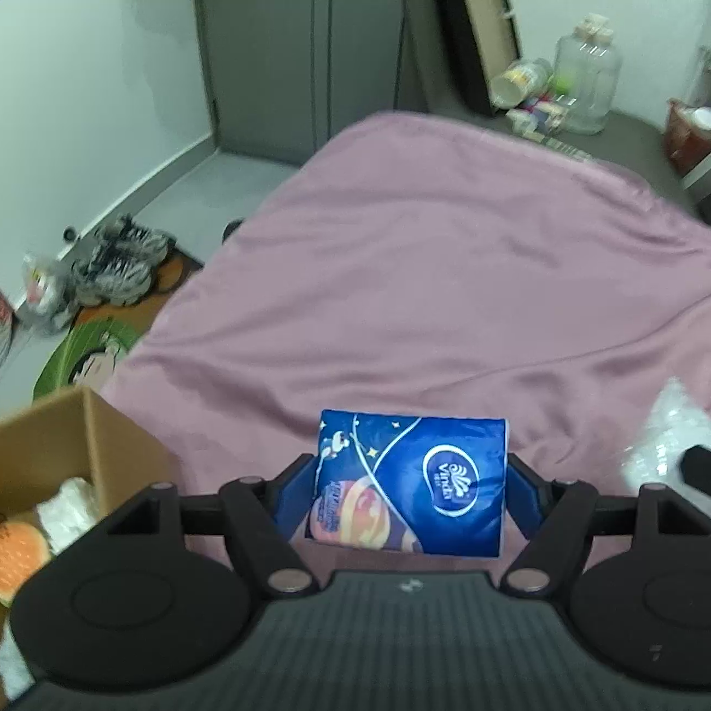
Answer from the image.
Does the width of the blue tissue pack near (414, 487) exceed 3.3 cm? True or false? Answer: true
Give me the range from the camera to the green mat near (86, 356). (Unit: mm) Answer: roughly 745 mm
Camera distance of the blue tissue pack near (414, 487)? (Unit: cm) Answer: roughly 12.4 cm
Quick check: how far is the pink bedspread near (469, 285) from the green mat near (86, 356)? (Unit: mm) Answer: roughly 926 mm
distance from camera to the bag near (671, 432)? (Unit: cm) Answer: roughly 15.4 cm
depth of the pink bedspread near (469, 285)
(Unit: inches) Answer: roughly 11.9 in
